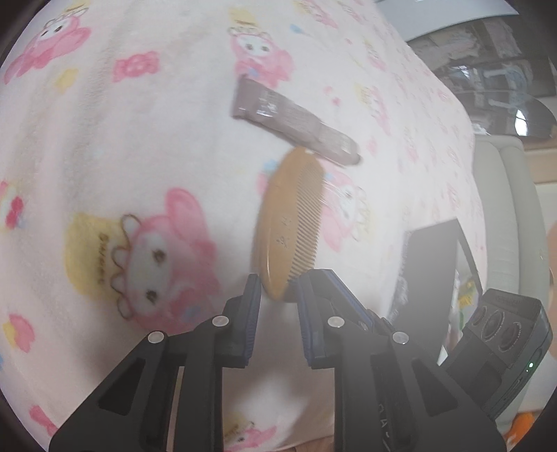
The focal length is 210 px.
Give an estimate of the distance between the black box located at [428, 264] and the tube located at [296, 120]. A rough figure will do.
I get 238 millimeters.
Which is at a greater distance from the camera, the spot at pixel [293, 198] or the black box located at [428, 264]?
The black box located at [428, 264] is the farther one.
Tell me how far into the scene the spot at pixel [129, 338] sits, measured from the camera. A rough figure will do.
I'd estimate 80 millimeters.
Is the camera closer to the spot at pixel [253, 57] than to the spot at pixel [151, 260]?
no
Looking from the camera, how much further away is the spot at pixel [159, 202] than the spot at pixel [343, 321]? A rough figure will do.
21 millimeters farther.
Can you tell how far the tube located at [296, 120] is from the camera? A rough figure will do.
Somewhere near 147 millimeters.
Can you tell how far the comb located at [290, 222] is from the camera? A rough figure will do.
Around 130 millimeters.
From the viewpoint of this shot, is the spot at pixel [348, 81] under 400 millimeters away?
yes
